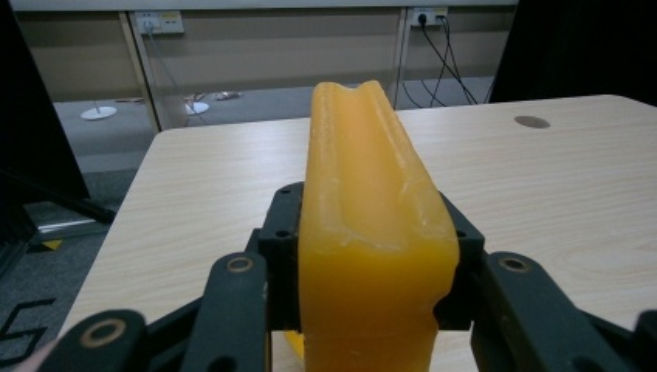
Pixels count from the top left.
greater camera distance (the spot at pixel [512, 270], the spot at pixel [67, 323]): spot at pixel [67, 323]
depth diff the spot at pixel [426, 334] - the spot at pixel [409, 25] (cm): -159.1
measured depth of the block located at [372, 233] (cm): 6.8
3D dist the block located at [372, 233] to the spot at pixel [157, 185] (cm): 36.0
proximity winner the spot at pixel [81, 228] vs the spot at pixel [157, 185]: spot at pixel [157, 185]
